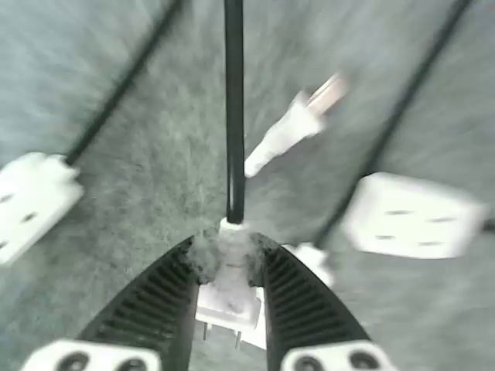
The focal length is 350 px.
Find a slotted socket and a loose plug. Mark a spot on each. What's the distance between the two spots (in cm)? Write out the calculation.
Slotted socket: pixel (410, 215), depth ≈ 13.9 cm
Loose plug: pixel (298, 131), depth ≈ 13.3 cm
Gap in the image plane ≈ 5.5 cm
Depth gap = 13.9 - 13.3 = 0.6 cm
Total distance = sqrt(gap in the image plane^2 + depth gap^2) = sqrt(5.5^2 + 0.6^2) = 5.5 cm
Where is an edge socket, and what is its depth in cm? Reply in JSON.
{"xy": [31, 202], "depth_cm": 14.3}
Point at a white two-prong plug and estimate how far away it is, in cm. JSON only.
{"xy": [229, 297], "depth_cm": 11.8}
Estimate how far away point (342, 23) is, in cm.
13.1
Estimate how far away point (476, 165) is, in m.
0.153
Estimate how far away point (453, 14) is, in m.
0.129
